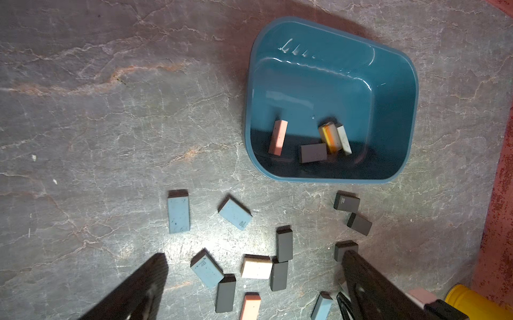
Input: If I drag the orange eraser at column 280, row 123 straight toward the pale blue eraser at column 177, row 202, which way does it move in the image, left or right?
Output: left
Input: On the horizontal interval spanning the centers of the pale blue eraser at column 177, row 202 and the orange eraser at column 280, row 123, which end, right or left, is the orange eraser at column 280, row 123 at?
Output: right
